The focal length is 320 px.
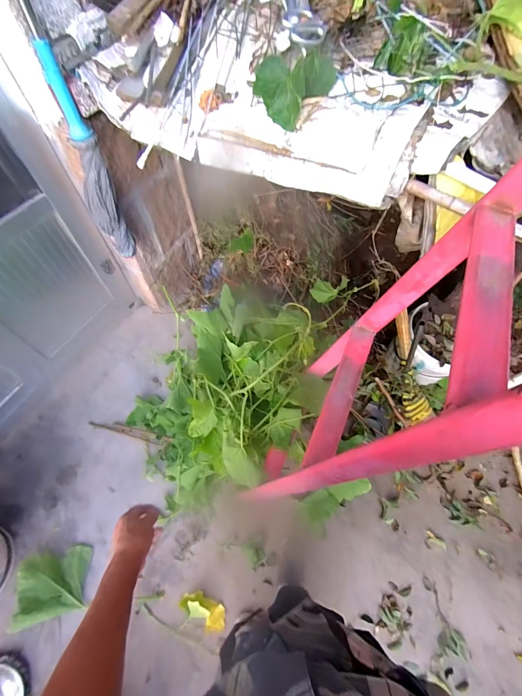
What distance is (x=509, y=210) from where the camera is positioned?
48.4cm

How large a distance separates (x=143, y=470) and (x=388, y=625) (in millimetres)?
1039

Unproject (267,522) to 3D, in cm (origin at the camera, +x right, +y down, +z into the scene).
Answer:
(2.4, 69.3, 128.5)

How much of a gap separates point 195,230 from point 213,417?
90.3cm

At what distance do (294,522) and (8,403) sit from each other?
122.5cm

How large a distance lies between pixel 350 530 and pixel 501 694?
63.2cm

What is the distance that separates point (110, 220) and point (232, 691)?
1.13 m

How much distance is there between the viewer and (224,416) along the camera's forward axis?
1.05m

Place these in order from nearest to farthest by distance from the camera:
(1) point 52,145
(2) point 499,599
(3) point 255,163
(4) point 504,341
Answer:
1. (4) point 504,341
2. (3) point 255,163
3. (1) point 52,145
4. (2) point 499,599

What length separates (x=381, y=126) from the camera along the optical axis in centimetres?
68.3

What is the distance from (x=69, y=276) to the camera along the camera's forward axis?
4.150ft

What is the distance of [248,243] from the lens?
1490 millimetres

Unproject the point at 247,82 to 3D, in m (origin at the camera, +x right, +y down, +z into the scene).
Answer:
(-0.031, -0.627, 0.762)

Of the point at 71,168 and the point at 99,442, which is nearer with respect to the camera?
the point at 71,168

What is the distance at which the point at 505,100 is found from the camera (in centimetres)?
74.4

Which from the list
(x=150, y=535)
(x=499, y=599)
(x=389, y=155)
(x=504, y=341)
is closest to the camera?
(x=504, y=341)

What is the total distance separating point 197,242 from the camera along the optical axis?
1.55 m

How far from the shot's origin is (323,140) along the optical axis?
72.0 cm

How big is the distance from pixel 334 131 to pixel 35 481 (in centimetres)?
161.4

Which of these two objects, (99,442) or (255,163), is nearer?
(255,163)

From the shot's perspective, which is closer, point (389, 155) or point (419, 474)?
point (389, 155)

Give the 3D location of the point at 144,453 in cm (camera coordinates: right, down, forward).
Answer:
(-48.2, 43.8, 133.7)

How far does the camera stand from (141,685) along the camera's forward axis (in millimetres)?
1079
